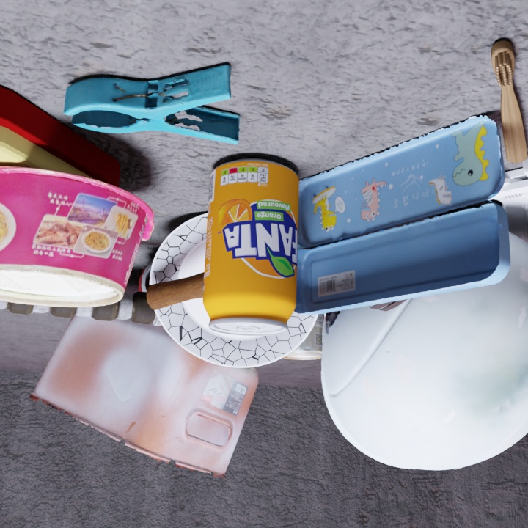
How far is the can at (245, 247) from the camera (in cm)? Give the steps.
Edges: (253, 158), (248, 335)
Real span ≈ 15.3 cm
Span in pixels = √((253 - 248)² + (335 - 158)²) = 177 px
Focal length ≈ 670 px
Depth = focal length · real span / span in pixels = 670 · 15.3 / 177 = 57.9 cm
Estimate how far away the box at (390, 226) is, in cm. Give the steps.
Edges: (298, 218), (506, 218)
Real span ≈ 16.6 cm
Span in pixels = 506 - 298 = 208 px
Depth = focal length · real span / span in pixels = 670 · 16.6 / 208 = 53.5 cm
